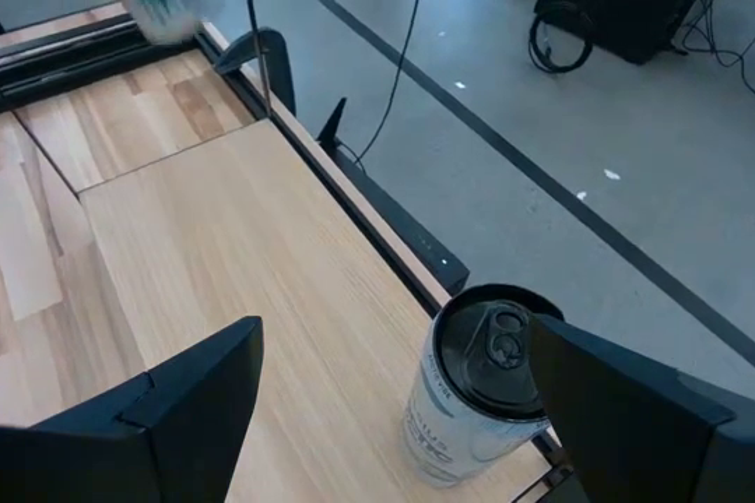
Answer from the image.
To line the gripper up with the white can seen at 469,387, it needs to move 3 cm right.
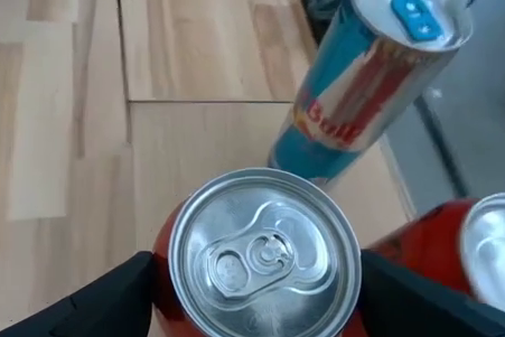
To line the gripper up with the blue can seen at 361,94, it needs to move 5 cm right.
